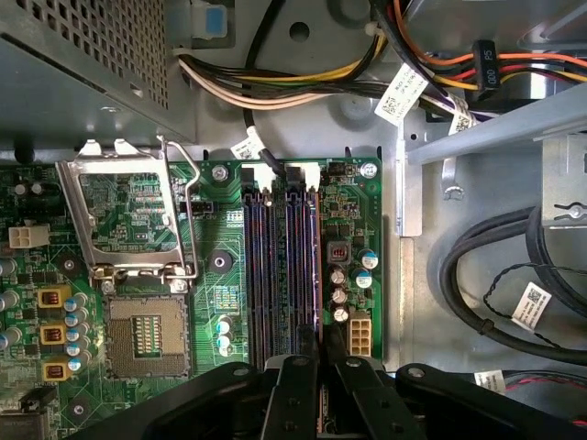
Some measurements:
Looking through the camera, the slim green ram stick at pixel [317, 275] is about 16.6 cm away.
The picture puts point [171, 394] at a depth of 9.0 cm.
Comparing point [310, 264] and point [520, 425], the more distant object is point [310, 264].
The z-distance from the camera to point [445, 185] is 17.4 cm.
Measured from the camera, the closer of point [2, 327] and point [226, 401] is point [226, 401].
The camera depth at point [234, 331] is 18.3 cm.
